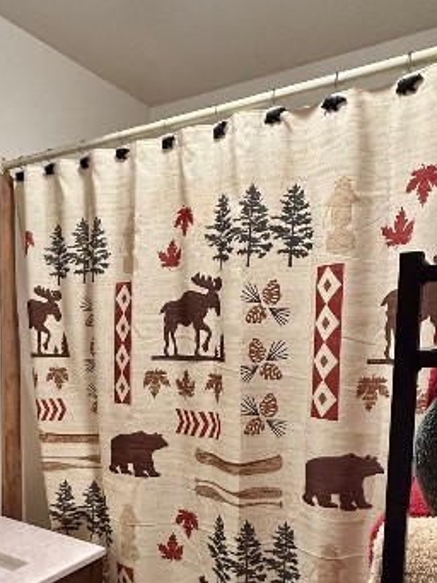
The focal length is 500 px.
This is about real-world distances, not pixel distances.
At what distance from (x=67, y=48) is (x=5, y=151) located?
0.47 meters

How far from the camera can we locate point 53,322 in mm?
1562

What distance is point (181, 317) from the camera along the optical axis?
142 centimetres

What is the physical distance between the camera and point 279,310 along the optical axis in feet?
4.31

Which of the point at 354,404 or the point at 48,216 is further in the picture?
the point at 48,216

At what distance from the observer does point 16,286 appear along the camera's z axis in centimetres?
166

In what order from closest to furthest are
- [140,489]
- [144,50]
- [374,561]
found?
[374,561]
[140,489]
[144,50]

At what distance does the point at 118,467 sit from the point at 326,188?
3.08ft

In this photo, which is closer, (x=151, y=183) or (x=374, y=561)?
(x=374, y=561)

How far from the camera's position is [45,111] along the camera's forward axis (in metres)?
1.82

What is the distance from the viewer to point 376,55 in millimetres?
2012

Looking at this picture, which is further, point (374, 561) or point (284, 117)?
point (284, 117)

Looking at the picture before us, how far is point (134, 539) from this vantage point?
1.40 m

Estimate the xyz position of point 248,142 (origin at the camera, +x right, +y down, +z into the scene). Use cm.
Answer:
(5, -35, 136)

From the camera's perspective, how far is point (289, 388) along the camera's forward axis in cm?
129

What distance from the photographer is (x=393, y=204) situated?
4.07 ft

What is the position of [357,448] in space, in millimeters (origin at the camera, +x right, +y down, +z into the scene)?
(305, 374, 1208)

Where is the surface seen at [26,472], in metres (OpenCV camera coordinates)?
(-0.69, 0.65, 1.63)

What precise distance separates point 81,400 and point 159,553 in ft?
1.71

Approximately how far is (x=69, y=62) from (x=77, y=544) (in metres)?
1.68

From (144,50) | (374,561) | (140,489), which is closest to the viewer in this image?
(374,561)

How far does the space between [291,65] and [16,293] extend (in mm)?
1313

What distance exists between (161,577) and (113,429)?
0.46 meters
